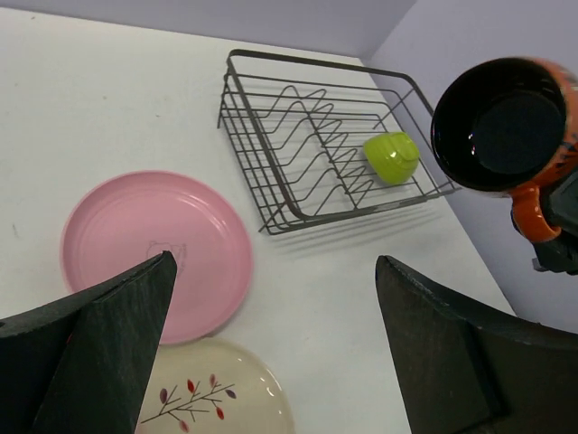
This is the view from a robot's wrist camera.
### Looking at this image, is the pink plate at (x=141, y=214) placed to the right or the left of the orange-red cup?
Left

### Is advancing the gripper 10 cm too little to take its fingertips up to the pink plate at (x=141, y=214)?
Yes

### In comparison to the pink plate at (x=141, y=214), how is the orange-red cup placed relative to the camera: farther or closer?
Closer

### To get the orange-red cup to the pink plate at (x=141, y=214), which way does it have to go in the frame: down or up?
Down

